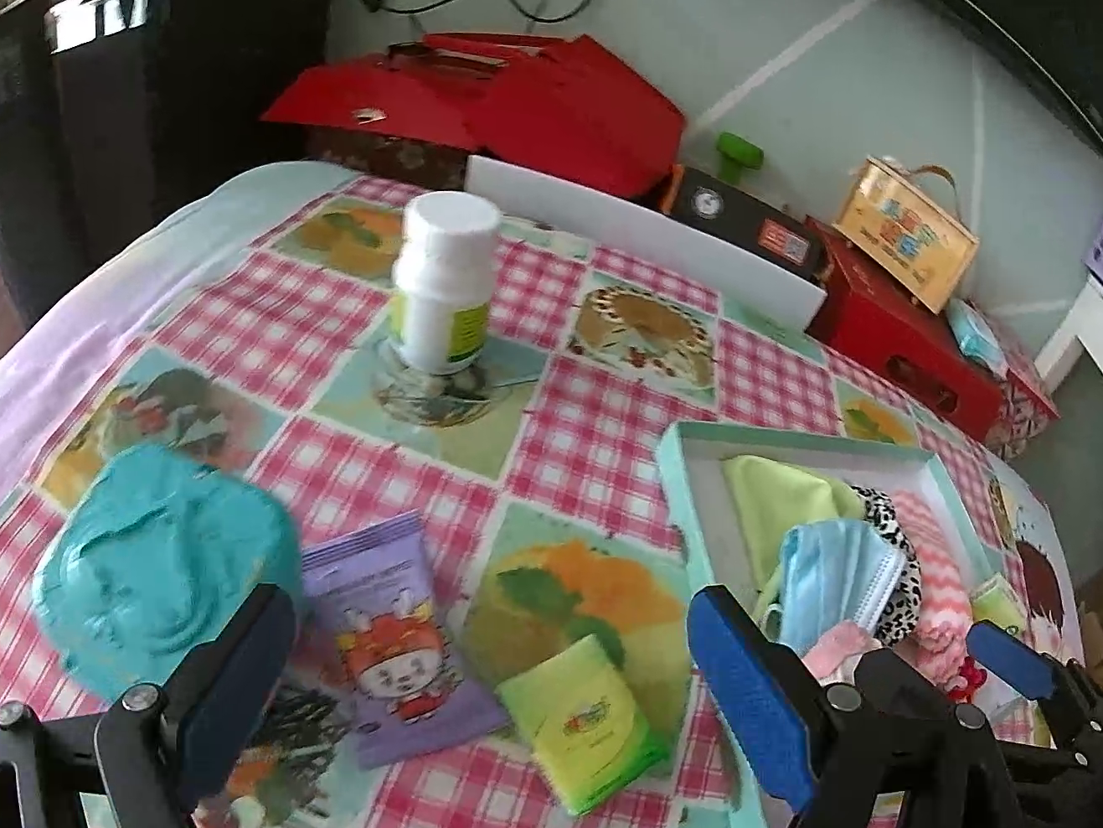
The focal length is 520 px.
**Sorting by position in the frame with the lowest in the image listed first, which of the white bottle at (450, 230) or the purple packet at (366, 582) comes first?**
the purple packet

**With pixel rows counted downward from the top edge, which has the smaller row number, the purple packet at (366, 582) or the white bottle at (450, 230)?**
the white bottle

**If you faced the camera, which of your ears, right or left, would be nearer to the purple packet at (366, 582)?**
right

